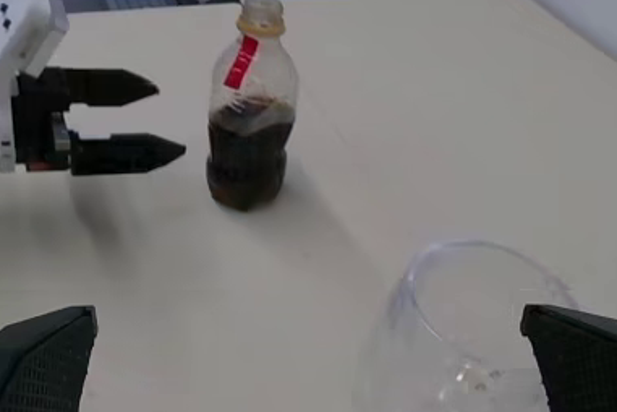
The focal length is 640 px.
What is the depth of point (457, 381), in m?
0.195
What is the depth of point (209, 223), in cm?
47.7
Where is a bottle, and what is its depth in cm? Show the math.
Location: (251, 114)
Opposite edges: (212, 99), (295, 107)
Size in the image = sqrt((295 - 212)^2 + (107 - 99)^2) = 83 px
Physical size ≈ 5.9 cm
Depth = focal length * physical size / size in the image = 640 * 5.9 / 83 = 45.5 cm
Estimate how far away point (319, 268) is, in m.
0.452
